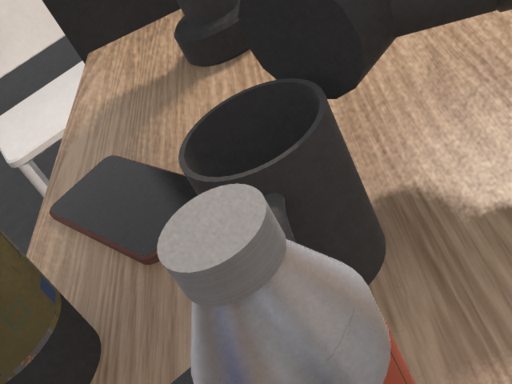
The scene depth at the mug at (294, 176) is 0.261 m.
In this photo, of the spot at (470, 286) and the phone at (124, 206), the more distant one is the phone at (124, 206).
The spot at (248, 158) is at a depth of 0.332 m.
Depth-wise, of the spot at (93, 343) and the spot at (219, 15), the nearer is the spot at (93, 343).
The depth of the spot at (330, 5) is 0.265 m.
